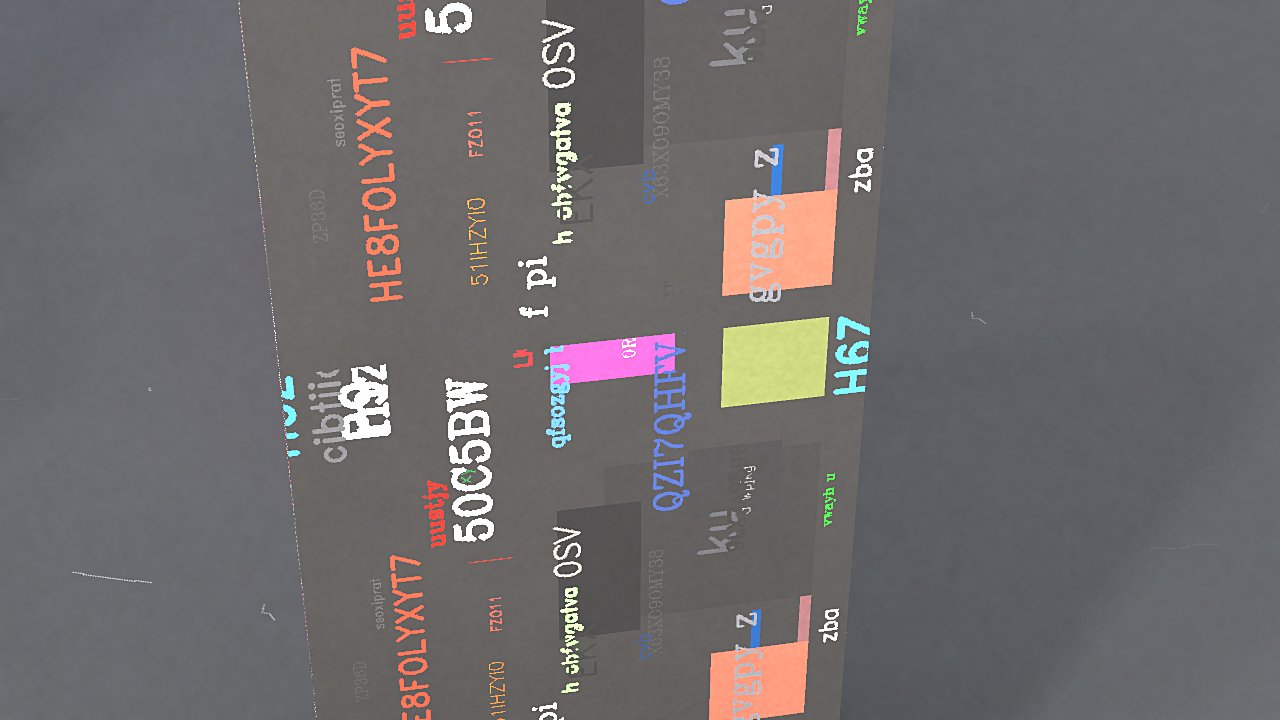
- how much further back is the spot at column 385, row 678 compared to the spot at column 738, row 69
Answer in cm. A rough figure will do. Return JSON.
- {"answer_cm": 4}
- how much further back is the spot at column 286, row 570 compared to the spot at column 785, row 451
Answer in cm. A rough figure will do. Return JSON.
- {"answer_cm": 14}
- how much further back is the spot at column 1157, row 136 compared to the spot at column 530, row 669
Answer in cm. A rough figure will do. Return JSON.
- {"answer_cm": 26}
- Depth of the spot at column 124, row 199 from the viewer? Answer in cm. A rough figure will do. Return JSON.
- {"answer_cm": 53}
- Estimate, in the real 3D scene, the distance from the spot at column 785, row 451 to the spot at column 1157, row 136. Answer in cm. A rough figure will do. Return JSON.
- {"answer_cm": 30}
